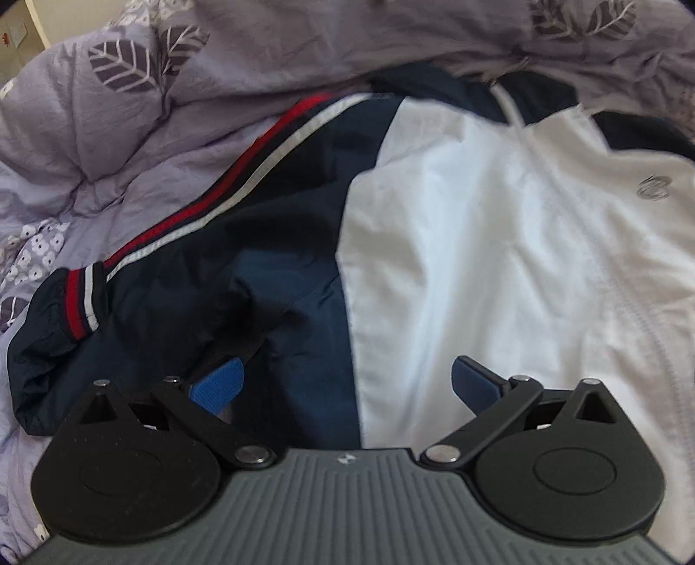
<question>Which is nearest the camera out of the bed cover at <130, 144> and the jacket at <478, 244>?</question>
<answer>The jacket.</answer>
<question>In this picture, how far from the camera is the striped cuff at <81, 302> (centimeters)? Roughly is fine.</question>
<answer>Around 22 cm.</answer>
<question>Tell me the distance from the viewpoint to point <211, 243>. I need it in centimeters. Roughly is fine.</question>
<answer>Around 22 cm.</answer>
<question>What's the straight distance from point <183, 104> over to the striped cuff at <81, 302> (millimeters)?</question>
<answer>Around 230 mm.</answer>
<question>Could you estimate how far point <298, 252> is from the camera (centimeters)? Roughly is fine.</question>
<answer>Around 19 cm.</answer>
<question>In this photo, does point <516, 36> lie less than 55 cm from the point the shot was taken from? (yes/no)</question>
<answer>Yes.</answer>
